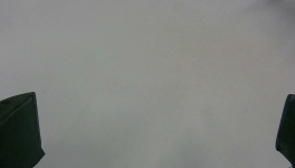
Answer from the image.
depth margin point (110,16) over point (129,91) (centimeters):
7.0
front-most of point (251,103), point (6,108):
point (6,108)
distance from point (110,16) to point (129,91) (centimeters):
11.4
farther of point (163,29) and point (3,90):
point (163,29)
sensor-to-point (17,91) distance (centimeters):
19.4
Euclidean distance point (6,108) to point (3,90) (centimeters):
14.0
